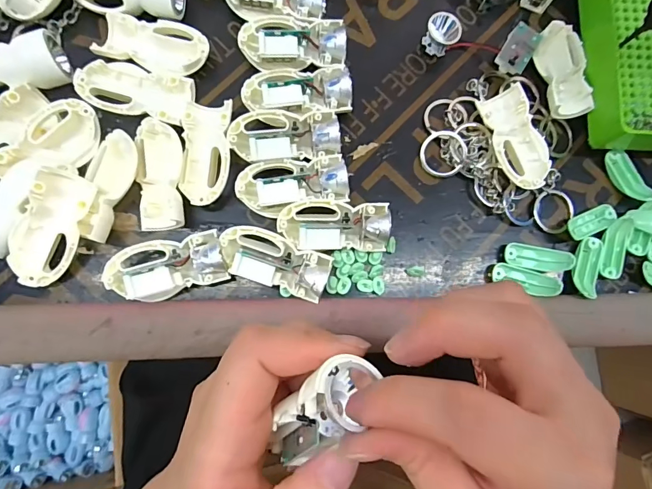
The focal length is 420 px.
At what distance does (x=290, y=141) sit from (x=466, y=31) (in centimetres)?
15.4

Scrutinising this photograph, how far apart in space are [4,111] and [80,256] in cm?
9.4

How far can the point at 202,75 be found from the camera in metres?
0.276

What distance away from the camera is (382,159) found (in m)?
0.276

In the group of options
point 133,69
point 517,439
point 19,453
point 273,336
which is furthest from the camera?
point 19,453

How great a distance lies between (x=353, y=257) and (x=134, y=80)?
179mm

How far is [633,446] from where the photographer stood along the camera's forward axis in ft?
3.019

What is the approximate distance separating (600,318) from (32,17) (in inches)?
15.72

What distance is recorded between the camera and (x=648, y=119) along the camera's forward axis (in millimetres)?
276

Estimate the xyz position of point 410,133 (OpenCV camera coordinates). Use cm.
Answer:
(5.8, -7.5, 27.8)

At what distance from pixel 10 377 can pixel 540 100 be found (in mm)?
974

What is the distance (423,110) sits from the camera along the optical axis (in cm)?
28.0

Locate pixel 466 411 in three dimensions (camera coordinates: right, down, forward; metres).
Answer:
(0.039, 0.046, 0.114)

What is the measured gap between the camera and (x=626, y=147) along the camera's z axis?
278mm

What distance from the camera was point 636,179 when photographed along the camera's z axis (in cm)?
27.3

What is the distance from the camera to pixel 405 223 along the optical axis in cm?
27.1

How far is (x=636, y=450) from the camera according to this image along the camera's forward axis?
2.990 feet

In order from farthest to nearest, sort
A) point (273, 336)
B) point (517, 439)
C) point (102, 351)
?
1. point (102, 351)
2. point (273, 336)
3. point (517, 439)

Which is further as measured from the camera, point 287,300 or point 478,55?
point 478,55

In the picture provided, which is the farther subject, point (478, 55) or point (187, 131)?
point (478, 55)

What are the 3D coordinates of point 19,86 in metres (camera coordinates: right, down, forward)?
(-0.176, -0.091, 0.245)

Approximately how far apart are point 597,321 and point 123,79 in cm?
33.6

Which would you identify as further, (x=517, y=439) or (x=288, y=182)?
(x=288, y=182)
